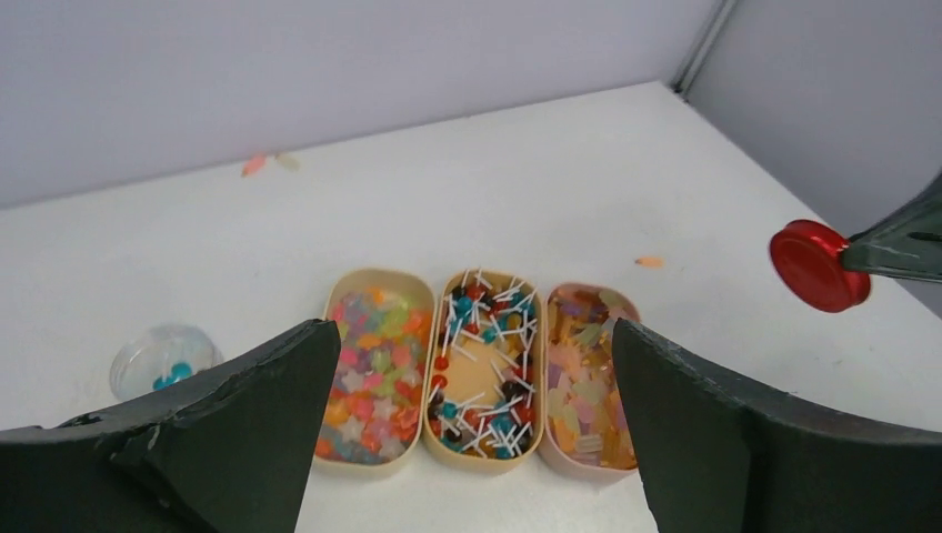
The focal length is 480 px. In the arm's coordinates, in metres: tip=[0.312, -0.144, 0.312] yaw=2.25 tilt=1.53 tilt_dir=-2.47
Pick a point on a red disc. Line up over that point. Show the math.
Red disc: at (805, 247)
Going straight down, the gripper lands at: (403, 519)
Error right in the picture ≈ 0.220 m
Error up in the picture ≈ 0.117 m
Picture right, in the arm's axes = (cos(yaw), sin(yaw)) = (cos(2.25), sin(2.25)) = (-0.628, 0.778)
Picture up, in the arm's axes = (-sin(yaw), cos(yaw)) = (-0.778, -0.628)
Move = error right × picture right + error up × picture up = 0.220 × (-0.628, 0.778) + 0.117 × (-0.778, -0.628) = (-0.229, 0.098) m
Goal = tip + move = (0.312, -0.144) + (-0.229, 0.098) = (0.083, -0.046) m
Length of the move = √((-0.229)² + 0.098²) = 0.249 m
Lined up before the move (within 0.02 m)? 0.249 ≥ 0.02, so no
